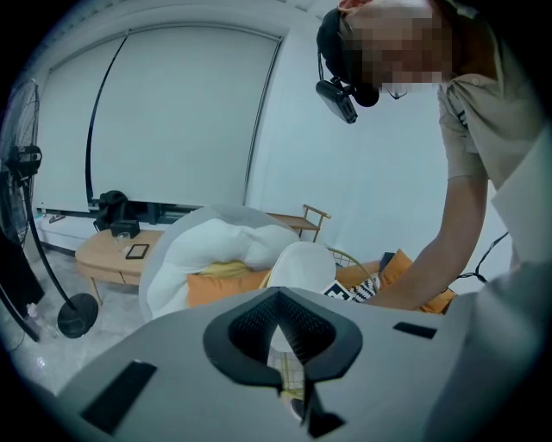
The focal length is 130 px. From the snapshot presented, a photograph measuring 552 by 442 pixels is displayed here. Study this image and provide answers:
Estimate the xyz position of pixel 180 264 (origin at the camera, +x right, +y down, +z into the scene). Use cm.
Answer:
(-34.1, 15.8, 39.2)

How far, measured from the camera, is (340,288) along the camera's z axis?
0.933ft

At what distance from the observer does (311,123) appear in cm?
97.3

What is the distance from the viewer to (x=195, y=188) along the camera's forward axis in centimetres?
100.8

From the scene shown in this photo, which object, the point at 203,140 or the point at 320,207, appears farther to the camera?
the point at 320,207

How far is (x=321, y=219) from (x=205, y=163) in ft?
3.469

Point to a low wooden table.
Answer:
(108, 251)

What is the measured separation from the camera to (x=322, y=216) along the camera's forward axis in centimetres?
97.4

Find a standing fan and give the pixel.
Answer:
(30, 217)

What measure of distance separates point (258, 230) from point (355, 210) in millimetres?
1174

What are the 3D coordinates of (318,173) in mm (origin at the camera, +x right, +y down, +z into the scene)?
(401, -449, 1155)

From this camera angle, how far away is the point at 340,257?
1320 mm

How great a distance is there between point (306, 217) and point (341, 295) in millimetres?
979

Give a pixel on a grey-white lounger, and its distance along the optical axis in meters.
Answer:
(211, 237), 0.419 meters

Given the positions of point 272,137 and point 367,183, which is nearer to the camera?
point 272,137

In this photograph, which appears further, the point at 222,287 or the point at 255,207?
the point at 255,207

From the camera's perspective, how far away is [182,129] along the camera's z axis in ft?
2.631

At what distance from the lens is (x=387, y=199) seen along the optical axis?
0.936m

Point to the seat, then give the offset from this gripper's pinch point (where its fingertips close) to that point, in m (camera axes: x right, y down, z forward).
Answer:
(304,258), offset (0.095, 0.087, 0.353)

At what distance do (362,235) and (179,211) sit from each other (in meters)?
1.864

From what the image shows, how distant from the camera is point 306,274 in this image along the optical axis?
45.2 cm
